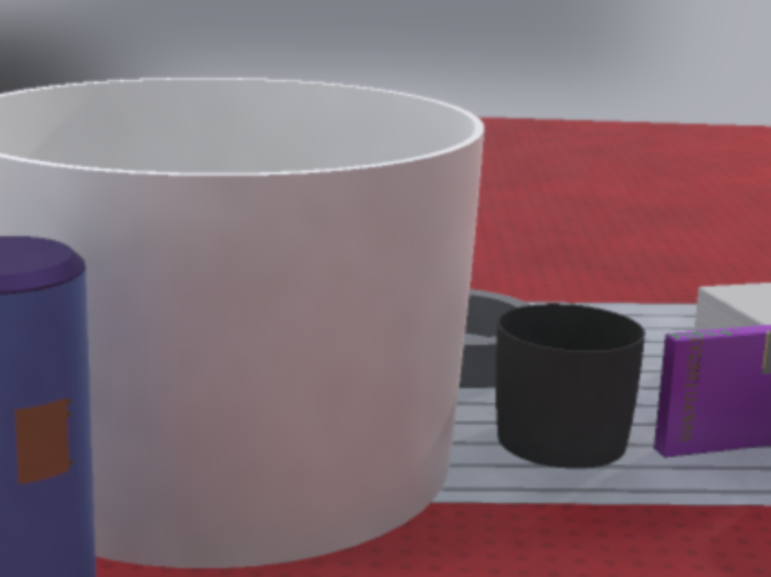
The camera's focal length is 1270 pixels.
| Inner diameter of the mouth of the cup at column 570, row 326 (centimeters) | 6.4 cm |
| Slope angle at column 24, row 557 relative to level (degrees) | 90 deg |
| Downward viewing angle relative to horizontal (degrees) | 18 deg |
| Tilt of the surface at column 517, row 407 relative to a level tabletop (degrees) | 86 deg |
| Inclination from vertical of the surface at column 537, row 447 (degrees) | 7 deg |
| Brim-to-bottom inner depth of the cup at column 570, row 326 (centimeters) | 5.4 cm |
